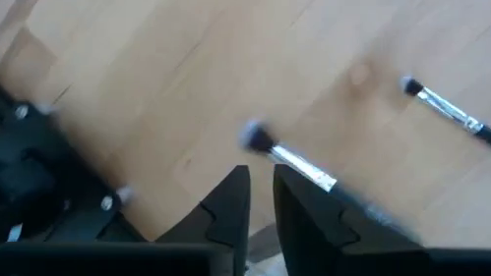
Q1. What's the approach-axis offset to the dark handle at pixel column 488, row 135 from the fingertips? No need to be exact. Don't use digits.
A1. Eighty-four millimetres.

Q2. For alignment with the dark handle at pixel column 488, row 135, would you move the gripper left or right?
A2. Right.

